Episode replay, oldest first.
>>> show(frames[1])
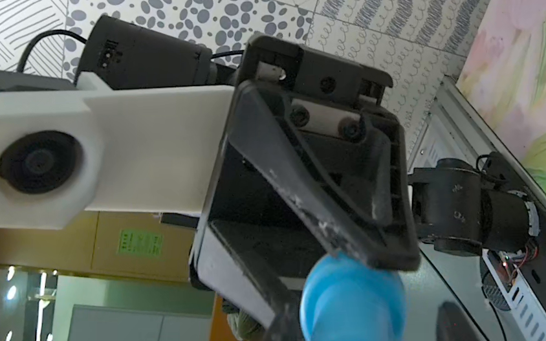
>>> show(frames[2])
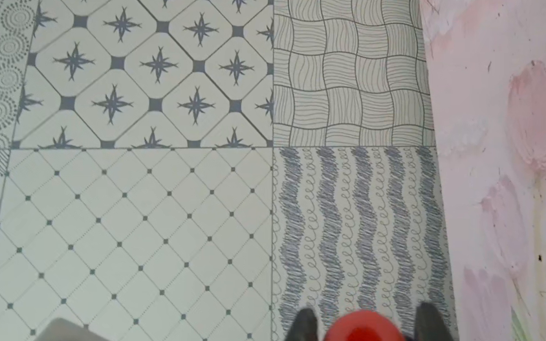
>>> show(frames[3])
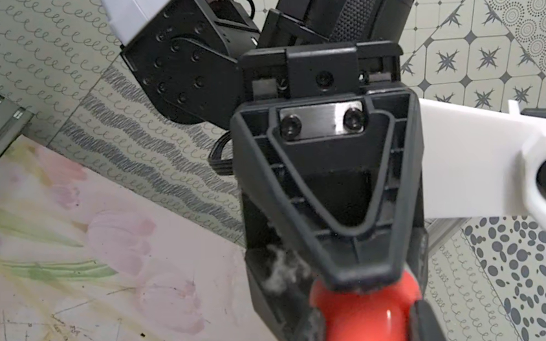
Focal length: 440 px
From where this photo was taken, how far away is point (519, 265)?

About 74 cm.

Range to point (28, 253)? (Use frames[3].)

About 60 cm.

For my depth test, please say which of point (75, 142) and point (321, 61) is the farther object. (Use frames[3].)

Point (75, 142).

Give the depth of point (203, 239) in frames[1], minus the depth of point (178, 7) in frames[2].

-52 cm.

